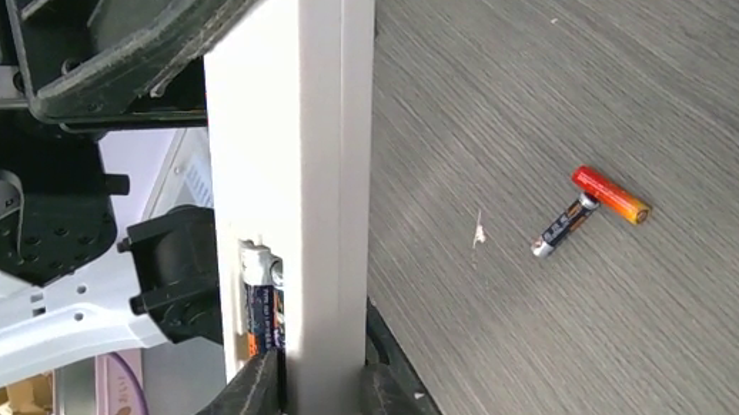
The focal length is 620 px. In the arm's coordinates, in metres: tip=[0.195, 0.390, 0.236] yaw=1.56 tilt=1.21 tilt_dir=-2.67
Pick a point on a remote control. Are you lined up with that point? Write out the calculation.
Remote control: at (296, 170)
Where the gripper would land, going straight down: (689, 365)
Error right in the picture ≈ 0.025 m (measured parallel to the ground, though from here the point appears left of the landing spot)
Error up in the picture ≈ 0.038 m
Picture right, in the arm's axes = (cos(yaw), sin(yaw)) = (cos(1.56), sin(1.56)) = (0.011, 1.000)
Picture up, in the arm's axes = (-sin(yaw), cos(yaw)) = (-1.000, 0.011)
Move = error right × picture right + error up × picture up = 0.025 × (0.011, 1.000) + 0.038 × (-1.000, 0.011) = (-0.038, 0.025) m
Goal = tip + move = (0.195, 0.390) + (-0.038, 0.025) = (0.157, 0.415) m
Distance to move = √((-0.038)² + 0.025²) = 0.045 m
Lined up (within 0.02 m)? 0.045 ≥ 0.02, so no
